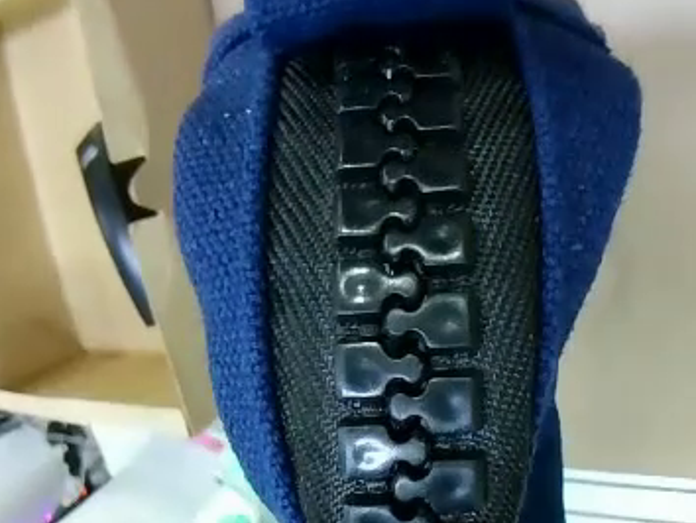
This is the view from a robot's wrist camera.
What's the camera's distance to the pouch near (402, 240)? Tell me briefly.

Close to 2.6 inches.

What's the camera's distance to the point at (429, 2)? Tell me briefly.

Close to 2.9 inches.

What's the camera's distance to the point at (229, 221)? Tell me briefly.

Close to 3.0 inches.

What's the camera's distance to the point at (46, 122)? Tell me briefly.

Close to 17.1 inches.

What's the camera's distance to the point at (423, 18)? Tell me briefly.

Close to 2.9 inches.

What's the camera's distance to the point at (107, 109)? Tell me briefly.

Close to 11.6 inches.

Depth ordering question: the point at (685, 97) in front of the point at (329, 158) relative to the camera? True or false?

false

